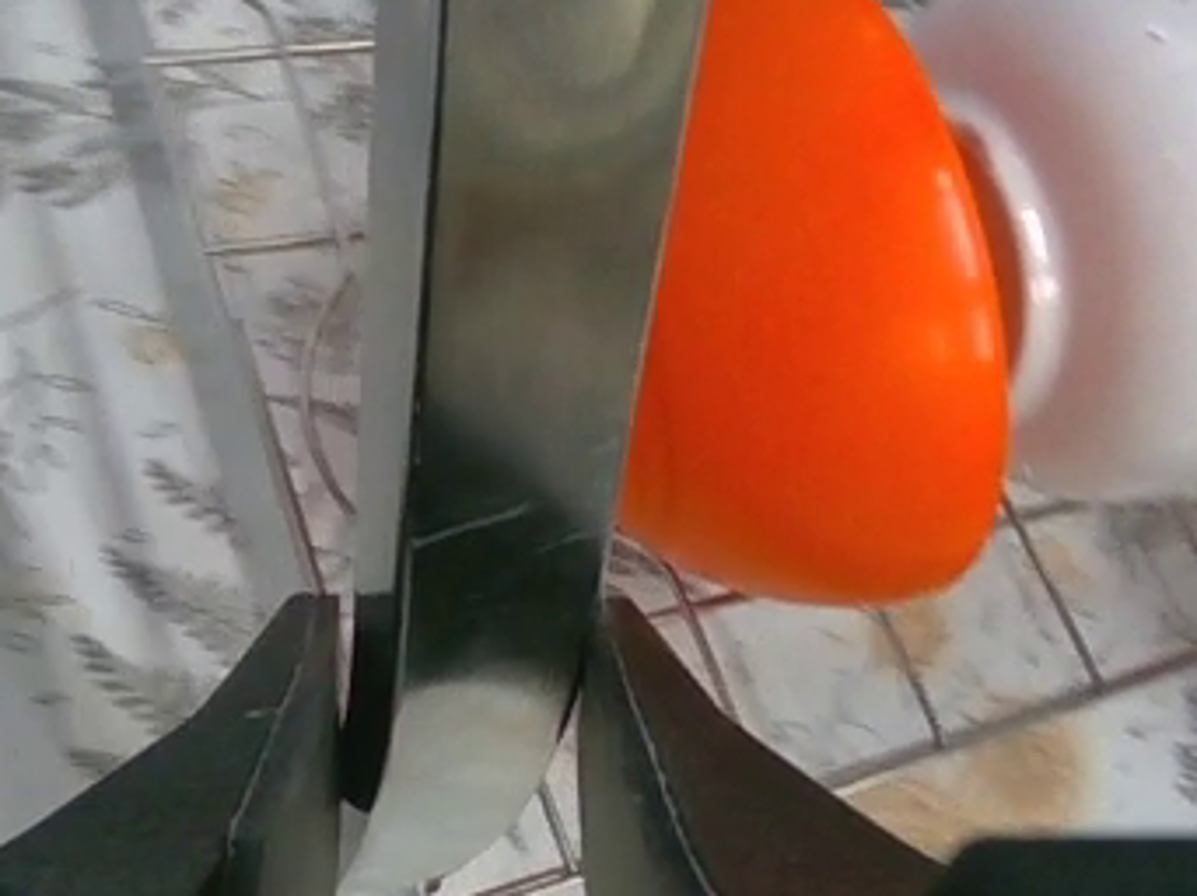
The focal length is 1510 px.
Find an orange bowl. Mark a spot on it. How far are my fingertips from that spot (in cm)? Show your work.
Where the fingertips would meet: at (475, 609), depth ≈ 14.9 cm
Orange bowl: at (813, 470), depth ≈ 20.3 cm
Ahead = object depth - fingertip depth = 20.3 - 14.9 = 5.4 cm
Right of the fingertips ≈ 4.5 cm
Down from the fingertips ≈ -1.2 cm
Total distance = √(ahead² + right² + down²) = √(5.4² + 4.5² + (-1.2)²) = 7.1 cm
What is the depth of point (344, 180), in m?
0.336
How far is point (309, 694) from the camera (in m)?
0.113
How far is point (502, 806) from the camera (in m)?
0.132
